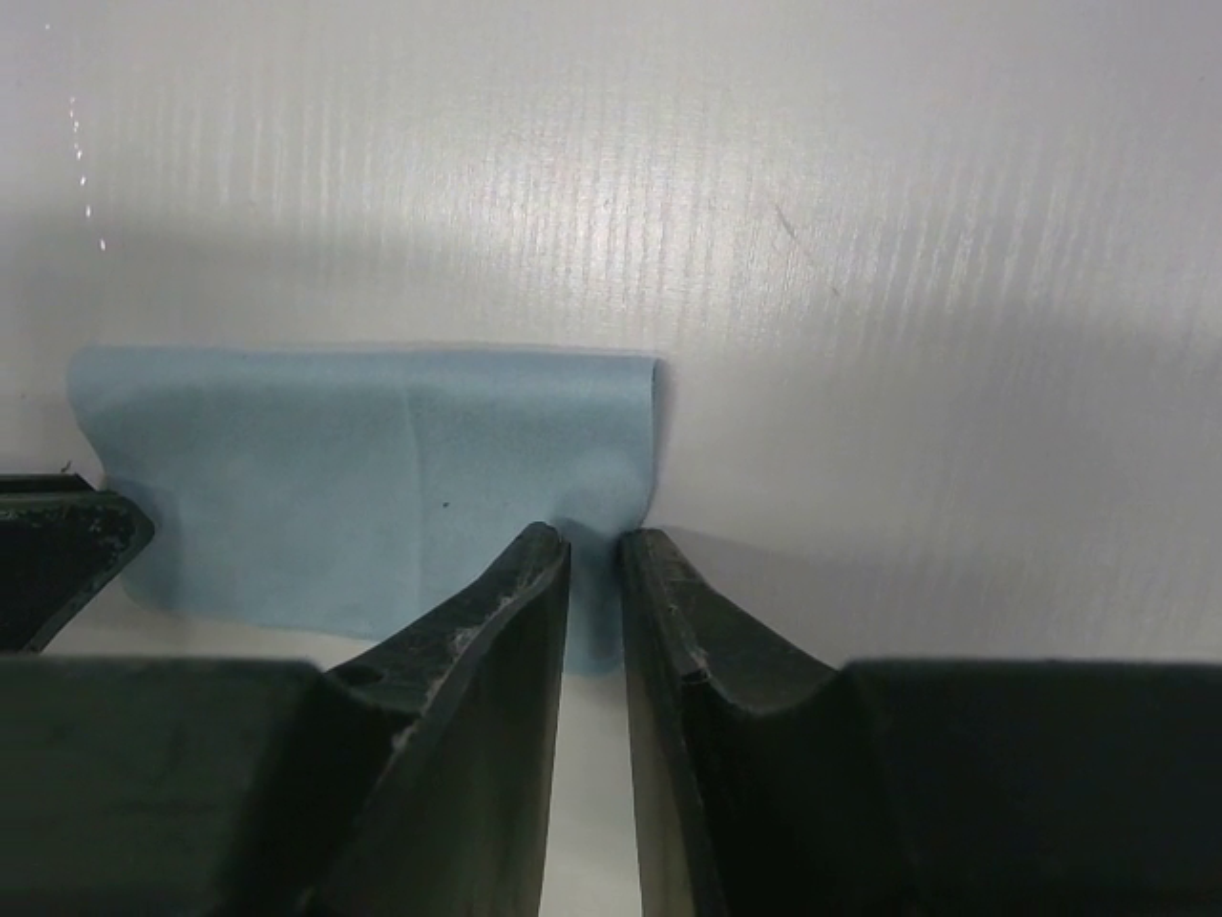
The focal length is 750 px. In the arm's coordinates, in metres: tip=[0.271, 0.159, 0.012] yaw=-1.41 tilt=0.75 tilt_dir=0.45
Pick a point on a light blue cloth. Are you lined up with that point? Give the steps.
Light blue cloth: pixel (325, 491)
Where the gripper would land, going straight down: (600, 540)
Gap right in the picture ≈ -0.065 m
Gap up in the picture ≈ 0.006 m
Picture right, in the arm's axes = (cos(yaw), sin(yaw)) = (cos(-1.41), sin(-1.41)) = (0.160, -0.987)
Picture up, in the arm's axes = (-sin(yaw), cos(yaw)) = (0.987, 0.160)
Move = gap right · picture right + gap up · picture up = -0.065 · (0.160, -0.987) + 0.006 · (0.987, 0.160) = (-0.004, 0.065) m
New position = tip + move = (0.271, 0.159) + (-0.004, 0.065) = (0.267, 0.224) m
Length of the move = √((-0.004)² + 0.065²) = 0.065 m
Lined up (within 0.02 m)? 0.065 ≥ 0.02, so no
